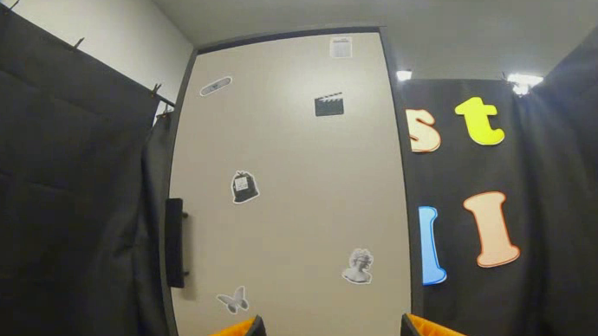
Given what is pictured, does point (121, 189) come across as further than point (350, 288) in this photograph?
Yes

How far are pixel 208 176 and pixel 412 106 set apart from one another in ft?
3.415

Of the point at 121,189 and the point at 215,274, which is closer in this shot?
the point at 215,274

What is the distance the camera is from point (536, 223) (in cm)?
65.8

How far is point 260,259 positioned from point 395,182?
219mm

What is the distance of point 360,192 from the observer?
1.170 ft

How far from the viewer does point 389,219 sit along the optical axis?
336 mm

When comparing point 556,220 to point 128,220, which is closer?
point 556,220

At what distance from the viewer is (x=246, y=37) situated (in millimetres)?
514

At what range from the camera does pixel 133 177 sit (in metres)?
1.282

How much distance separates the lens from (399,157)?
35.8cm

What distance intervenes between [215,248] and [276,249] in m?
0.096

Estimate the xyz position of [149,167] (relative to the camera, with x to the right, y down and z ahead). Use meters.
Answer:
(-0.758, -0.021, 1.261)

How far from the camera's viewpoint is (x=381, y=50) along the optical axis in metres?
0.427

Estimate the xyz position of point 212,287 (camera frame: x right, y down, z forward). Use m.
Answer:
(-0.133, 0.195, 0.359)

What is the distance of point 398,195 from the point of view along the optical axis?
343mm

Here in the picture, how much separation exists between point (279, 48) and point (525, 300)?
108.1 cm

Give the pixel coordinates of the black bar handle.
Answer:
(174,242)
